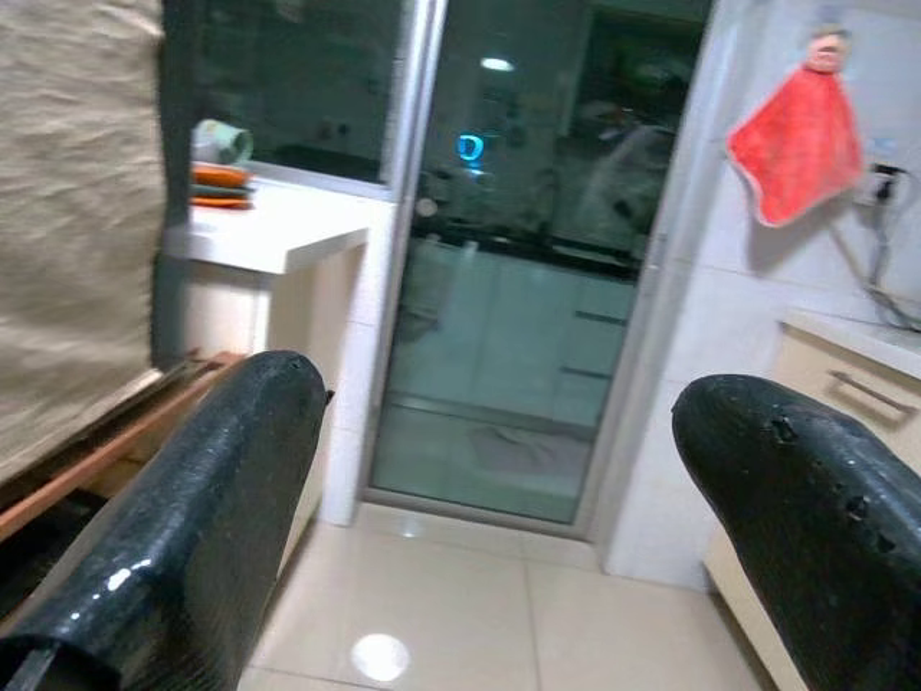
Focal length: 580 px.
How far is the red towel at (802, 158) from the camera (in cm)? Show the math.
Real size ≈ 20.4 cm
Edges: (773, 91), (822, 202)
Size in pixels = √((822 − 773)² + (202 − 91)²) = 121 px
Distance from the camera = focal length × real size / size in pixels = 580 × 20.4 / 121 = 97.8 cm
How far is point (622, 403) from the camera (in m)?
1.272
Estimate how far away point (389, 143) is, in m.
1.180
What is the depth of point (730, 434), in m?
0.085
